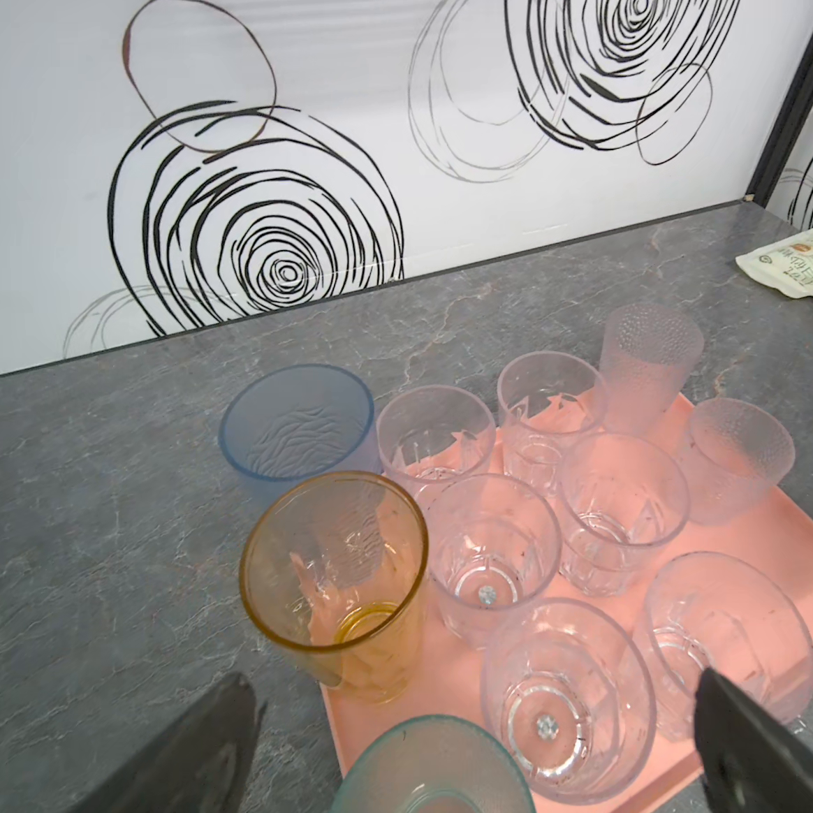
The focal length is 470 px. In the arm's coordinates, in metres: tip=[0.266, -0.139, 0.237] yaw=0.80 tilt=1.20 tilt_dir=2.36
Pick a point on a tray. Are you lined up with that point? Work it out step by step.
Tray: at (771, 536)
Spot straight below the gripper: (466, 788)
Offset right in the picture ≈ 0.249 m
Offset up in the picture ≈ 0.165 m
Picture right, in the arm's axes = (cos(yaw), sin(yaw)) = (cos(0.80), sin(0.80)) = (0.697, 0.717)
Picture up, in the arm's axes = (-sin(yaw), cos(yaw)) = (-0.717, 0.697)
Move = offset right × picture right + offset up × picture up = 0.249 × (0.697, 0.717) + 0.165 × (-0.717, 0.697) = (0.055, 0.294) m
Target = tip + move = (0.266, -0.139) + (0.055, 0.294) = (0.321, 0.155) m
Distance to move = √(0.055² + 0.294²) = 0.299 m
Lined up (within 0.02 m)? 0.299 ≥ 0.02, so no
